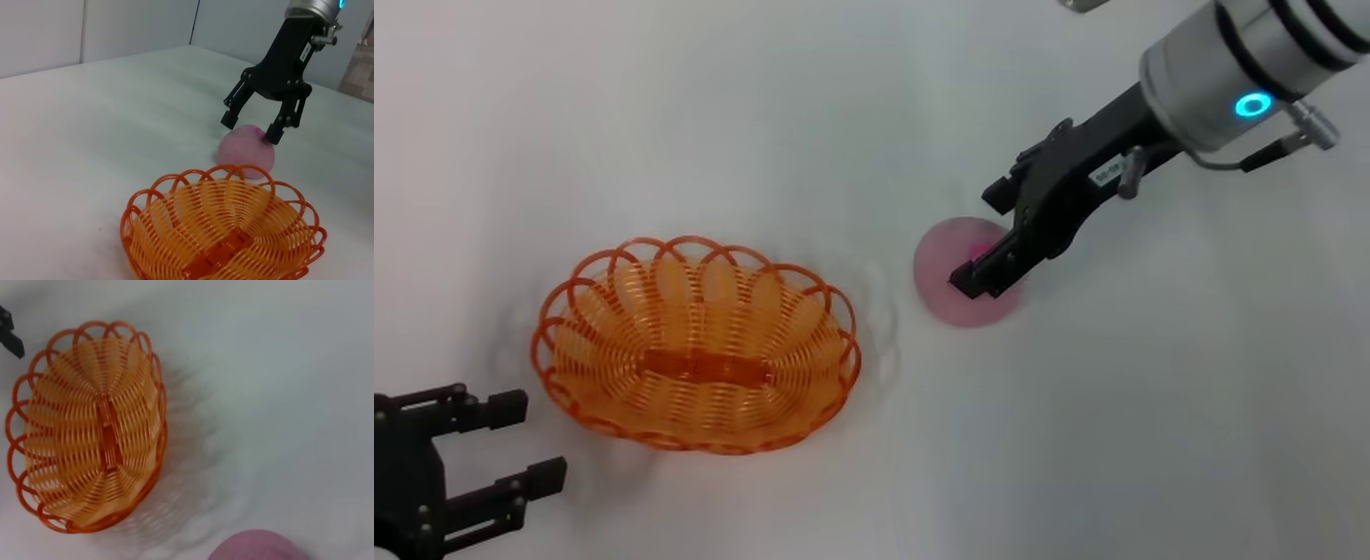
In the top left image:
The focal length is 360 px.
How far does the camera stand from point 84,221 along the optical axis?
278 millimetres

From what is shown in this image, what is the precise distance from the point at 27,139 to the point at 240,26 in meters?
0.59

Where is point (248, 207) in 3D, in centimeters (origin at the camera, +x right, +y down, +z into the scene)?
(5.7, 5.7, 30.8)

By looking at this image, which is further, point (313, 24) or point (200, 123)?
point (200, 123)

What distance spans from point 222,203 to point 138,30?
47.4 cm

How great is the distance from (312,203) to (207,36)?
593 millimetres

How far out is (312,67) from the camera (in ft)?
2.55

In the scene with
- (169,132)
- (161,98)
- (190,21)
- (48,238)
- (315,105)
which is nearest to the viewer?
(48,238)

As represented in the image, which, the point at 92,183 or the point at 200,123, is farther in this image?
the point at 200,123

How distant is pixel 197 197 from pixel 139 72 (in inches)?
14.76

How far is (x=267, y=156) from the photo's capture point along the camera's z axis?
1.199ft

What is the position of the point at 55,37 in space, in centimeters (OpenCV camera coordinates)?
(-18.6, -15.2, 52.5)

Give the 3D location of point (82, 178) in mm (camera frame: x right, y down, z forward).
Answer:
(-91, 34, 324)

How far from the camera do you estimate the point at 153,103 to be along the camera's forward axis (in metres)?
0.51

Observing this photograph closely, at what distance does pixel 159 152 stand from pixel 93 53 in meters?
0.29

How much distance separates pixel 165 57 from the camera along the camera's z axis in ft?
2.44

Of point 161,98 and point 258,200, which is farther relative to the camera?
point 161,98

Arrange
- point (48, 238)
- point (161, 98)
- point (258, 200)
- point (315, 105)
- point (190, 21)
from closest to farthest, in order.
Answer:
point (48, 238), point (258, 200), point (161, 98), point (315, 105), point (190, 21)

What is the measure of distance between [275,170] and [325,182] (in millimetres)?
58

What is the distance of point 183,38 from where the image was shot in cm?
83.2

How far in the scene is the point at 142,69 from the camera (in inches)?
25.13

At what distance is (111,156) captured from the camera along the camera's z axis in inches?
14.42

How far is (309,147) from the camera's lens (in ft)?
1.59
